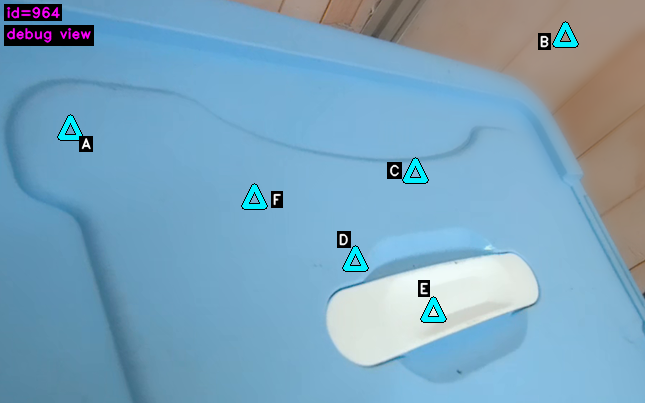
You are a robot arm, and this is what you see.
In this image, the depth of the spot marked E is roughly 16.2 centimeters.
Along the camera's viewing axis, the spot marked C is 20.4 centimeters out.
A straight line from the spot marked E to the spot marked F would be 6.9 centimeters long.
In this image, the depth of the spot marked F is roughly 15.6 centimeters.
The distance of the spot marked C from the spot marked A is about 12.0 centimeters.
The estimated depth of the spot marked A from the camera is 13.9 centimeters.
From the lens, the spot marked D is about 16.0 centimeters away.
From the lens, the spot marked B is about 50.2 centimeters away.
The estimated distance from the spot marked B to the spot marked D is 45.9 centimeters.
